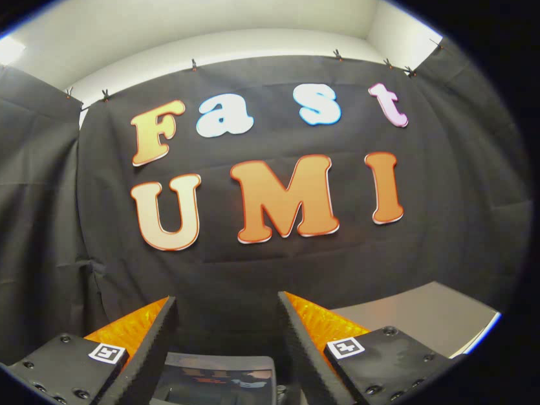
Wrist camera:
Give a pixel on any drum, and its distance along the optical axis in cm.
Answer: I don't see any drum in this image.
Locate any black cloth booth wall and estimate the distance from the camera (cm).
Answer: (260, 270), 70.8 centimetres
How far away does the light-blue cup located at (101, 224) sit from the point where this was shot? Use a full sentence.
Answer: No light-blue cup in view, so I can't say.
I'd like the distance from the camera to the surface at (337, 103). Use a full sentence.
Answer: The distance between the camera and the surface at (337, 103) comes out to 79.7 centimetres.
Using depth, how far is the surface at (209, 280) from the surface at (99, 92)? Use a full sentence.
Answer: A straight line from the surface at (209, 280) to the surface at (99, 92) would be 142.8 centimetres long.
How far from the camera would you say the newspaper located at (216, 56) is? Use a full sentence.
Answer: I can't find the newspaper in this picture.
